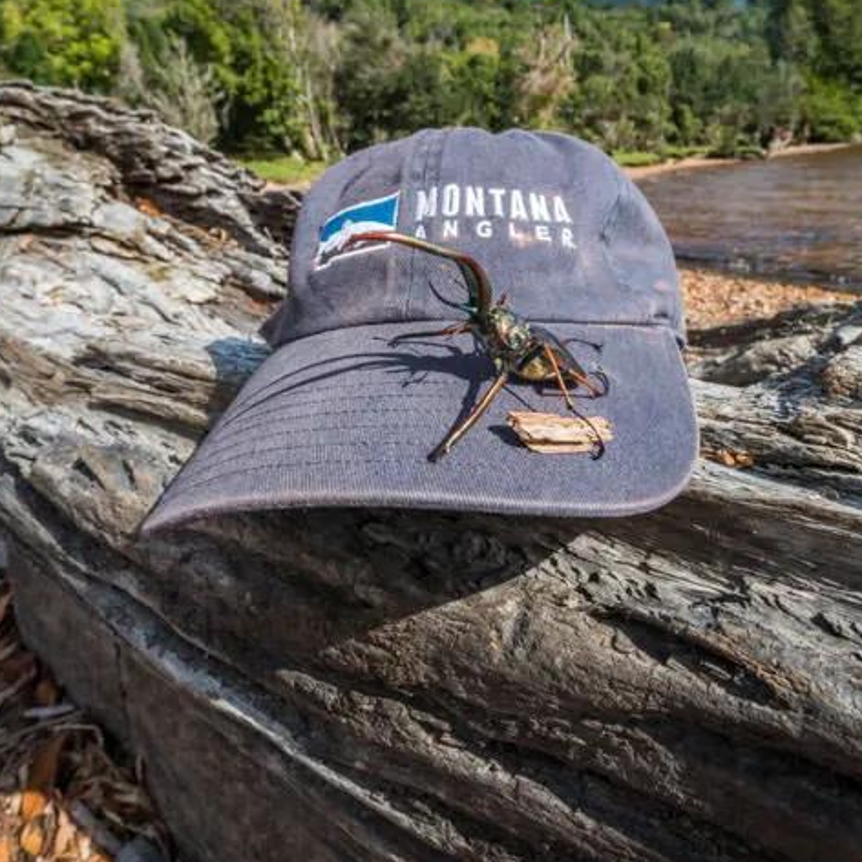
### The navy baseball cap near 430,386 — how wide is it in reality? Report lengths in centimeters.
15.9 centimeters

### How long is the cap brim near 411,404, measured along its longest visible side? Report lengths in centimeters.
18.0 centimeters

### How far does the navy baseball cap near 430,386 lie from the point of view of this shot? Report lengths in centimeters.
28.7 centimeters

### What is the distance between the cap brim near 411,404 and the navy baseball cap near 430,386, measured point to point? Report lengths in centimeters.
1.1 centimeters

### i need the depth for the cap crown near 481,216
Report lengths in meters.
0.320 meters

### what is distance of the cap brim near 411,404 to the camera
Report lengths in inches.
11.1 inches

